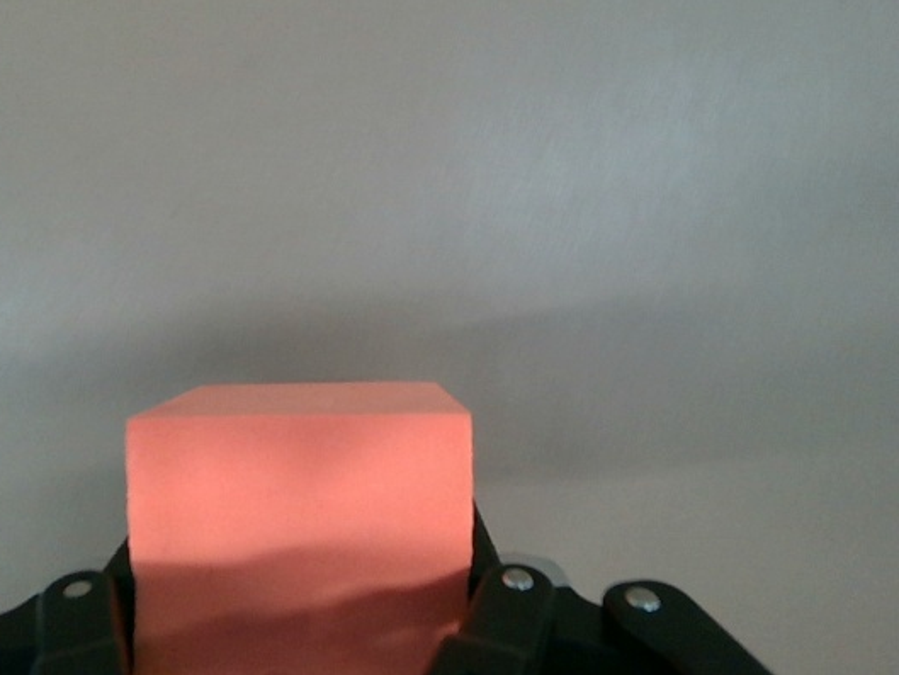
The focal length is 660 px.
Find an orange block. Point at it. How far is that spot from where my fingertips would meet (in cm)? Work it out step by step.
Where the fingertips would meet: at (316, 510), depth ≈ 16.4 cm
Orange block: at (299, 514), depth ≈ 11.5 cm
Forward = object depth - fingertip depth = 11.5 - 16.4 = -4.9 cm
Right of the fingertips ≈ 0.0 cm
Down from the fingertips ≈ -1.7 cm
Distance = √(forward² + right² + down²) = √((-4.9)² + 0.0² + (-1.7)²) = 5.2 cm
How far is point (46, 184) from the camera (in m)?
0.271
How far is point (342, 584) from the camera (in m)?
0.116
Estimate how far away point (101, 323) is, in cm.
27.0
